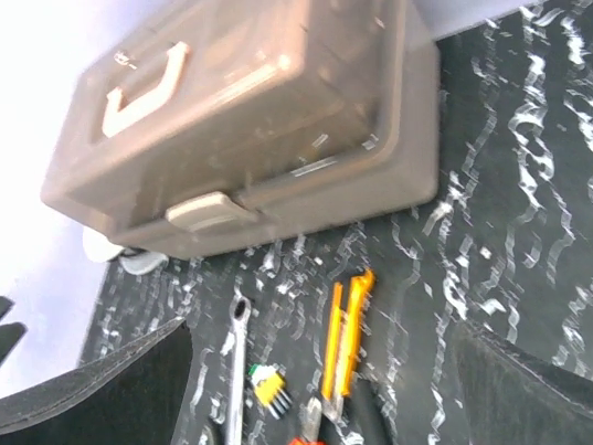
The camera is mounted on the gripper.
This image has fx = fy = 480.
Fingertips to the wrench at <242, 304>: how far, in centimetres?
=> 44.4 cm
